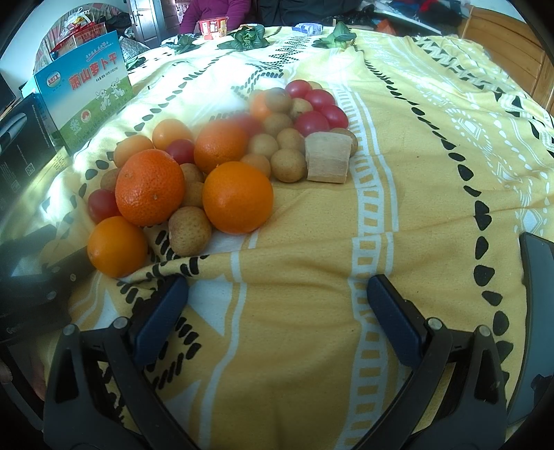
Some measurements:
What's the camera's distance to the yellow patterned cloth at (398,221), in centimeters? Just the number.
10.2
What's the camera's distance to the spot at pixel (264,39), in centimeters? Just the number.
40.4
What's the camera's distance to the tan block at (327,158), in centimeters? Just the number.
11.7
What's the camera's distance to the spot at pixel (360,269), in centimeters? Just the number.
9.2
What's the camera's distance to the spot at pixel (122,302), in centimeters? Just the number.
8.1
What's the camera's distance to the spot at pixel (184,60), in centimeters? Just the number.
34.3
